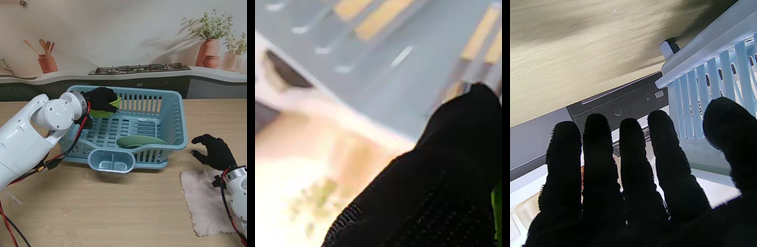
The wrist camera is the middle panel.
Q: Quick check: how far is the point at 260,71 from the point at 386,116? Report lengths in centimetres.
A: 81.4cm
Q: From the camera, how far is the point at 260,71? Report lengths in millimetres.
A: 1117mm
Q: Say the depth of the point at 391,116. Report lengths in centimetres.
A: 34.9cm
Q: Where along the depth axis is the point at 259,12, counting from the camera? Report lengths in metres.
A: 0.307m
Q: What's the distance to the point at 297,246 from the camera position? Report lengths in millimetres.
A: 701mm
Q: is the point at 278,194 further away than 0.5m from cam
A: yep
